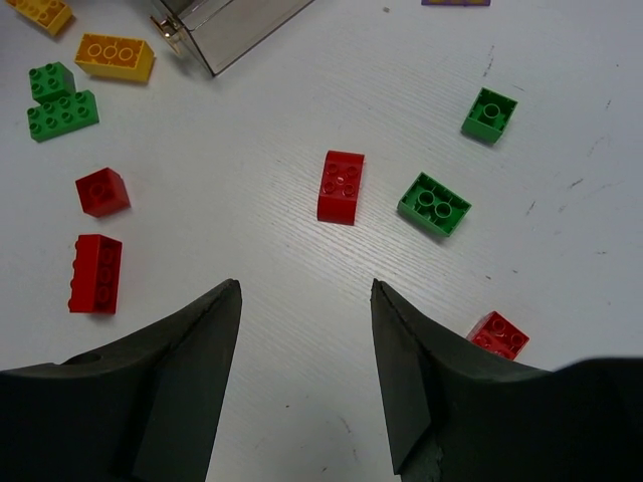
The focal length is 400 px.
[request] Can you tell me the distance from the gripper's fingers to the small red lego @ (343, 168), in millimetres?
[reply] 196 mm
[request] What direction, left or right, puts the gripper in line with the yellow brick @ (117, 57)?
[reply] left
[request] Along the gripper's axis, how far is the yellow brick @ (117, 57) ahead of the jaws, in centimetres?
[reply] 28.7 cm
